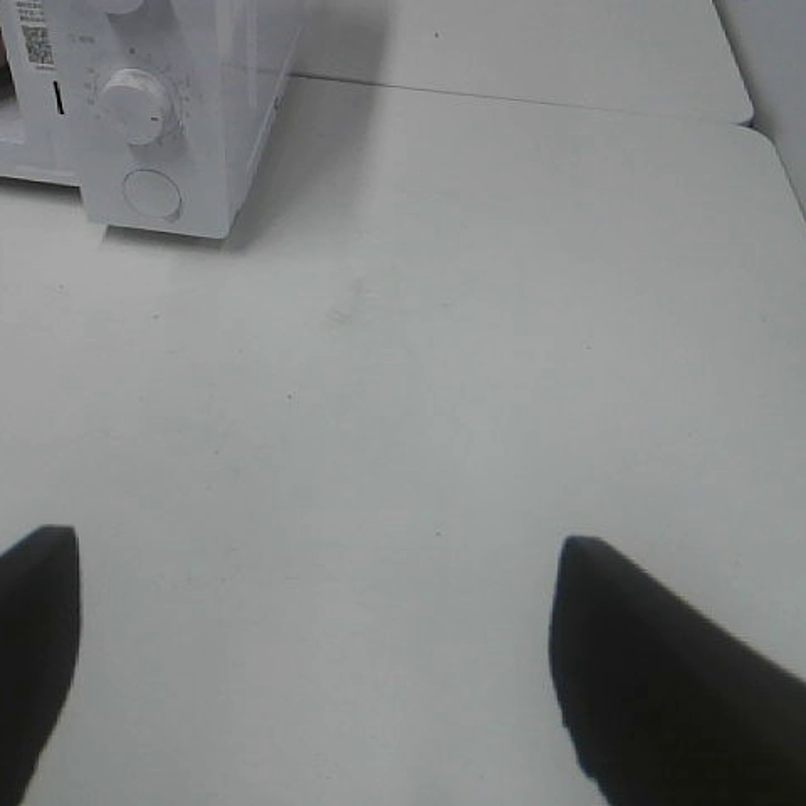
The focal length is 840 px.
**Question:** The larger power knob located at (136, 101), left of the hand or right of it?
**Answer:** Left.

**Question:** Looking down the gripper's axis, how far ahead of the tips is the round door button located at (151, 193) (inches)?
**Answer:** 16.5 inches.

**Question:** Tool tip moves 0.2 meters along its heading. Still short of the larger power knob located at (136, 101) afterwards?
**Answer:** Yes.

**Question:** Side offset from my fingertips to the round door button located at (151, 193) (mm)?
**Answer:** Left 97 millimeters.

